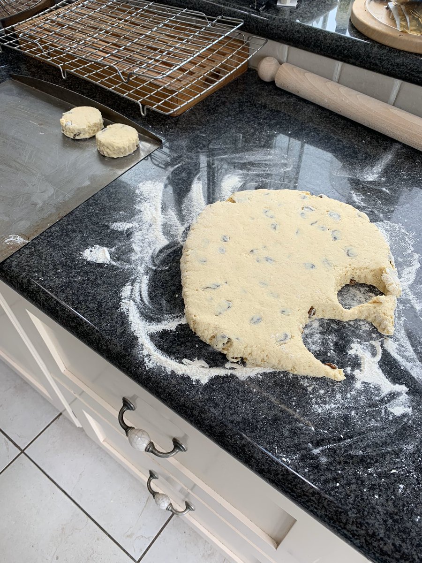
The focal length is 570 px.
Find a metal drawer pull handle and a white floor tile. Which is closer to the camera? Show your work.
Metal drawer pull handle: pixel (144, 436), depth ~ 70.9 cm
White floor tile: pixel (98, 485), depth ~ 112.7 cm
Depths: 70.9 < 112.7
Answer: metal drawer pull handle
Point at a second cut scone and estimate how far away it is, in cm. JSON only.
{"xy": [117, 140], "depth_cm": 81.8}
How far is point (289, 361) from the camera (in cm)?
59.9
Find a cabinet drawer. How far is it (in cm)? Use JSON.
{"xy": [165, 430], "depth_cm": 71.7}
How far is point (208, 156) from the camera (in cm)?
83.3
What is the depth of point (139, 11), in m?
1.007
